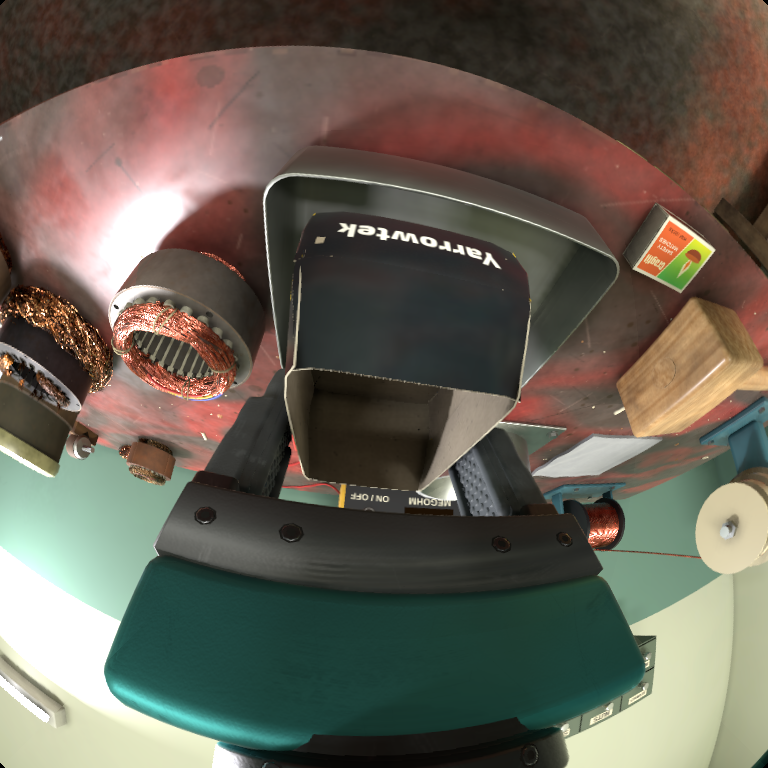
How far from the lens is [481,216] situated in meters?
0.138

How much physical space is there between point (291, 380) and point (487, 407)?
6.1cm

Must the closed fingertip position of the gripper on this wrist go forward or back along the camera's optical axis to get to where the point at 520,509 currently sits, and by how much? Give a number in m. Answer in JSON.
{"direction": "back", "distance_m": 0.068}

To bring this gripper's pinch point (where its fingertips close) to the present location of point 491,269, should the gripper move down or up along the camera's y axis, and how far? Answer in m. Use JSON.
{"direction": "up", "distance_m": 0.043}

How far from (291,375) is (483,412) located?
0.061 meters

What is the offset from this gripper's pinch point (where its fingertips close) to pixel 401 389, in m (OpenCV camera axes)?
(0.014, -0.008, 0.020)

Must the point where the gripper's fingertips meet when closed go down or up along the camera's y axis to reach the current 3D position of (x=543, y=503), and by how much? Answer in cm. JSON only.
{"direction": "down", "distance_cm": 2.6}

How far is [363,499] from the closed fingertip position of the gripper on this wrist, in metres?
0.357

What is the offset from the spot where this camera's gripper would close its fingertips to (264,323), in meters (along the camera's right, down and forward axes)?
(-0.069, -0.048, 0.036)

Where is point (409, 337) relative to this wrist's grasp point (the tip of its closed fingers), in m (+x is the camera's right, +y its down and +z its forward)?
(0.010, -0.021, -0.080)

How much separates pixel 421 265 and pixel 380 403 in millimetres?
112

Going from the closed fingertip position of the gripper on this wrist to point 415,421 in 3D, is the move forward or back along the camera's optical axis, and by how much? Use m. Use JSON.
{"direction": "forward", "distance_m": 0.027}

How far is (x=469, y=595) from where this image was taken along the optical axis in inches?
1.91

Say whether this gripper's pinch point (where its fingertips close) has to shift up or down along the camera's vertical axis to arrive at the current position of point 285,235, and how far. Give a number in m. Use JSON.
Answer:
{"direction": "up", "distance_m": 0.080}

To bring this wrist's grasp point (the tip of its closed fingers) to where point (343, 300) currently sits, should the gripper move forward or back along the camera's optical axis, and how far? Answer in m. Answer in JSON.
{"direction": "back", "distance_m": 0.080}

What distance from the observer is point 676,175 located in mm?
563

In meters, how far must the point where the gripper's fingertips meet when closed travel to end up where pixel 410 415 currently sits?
0.035

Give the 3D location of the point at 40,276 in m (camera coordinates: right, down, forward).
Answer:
(-0.296, -0.093, 0.156)

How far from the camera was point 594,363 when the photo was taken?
0.229 metres

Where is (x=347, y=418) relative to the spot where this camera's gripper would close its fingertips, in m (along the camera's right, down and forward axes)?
(-0.016, 0.008, 0.021)
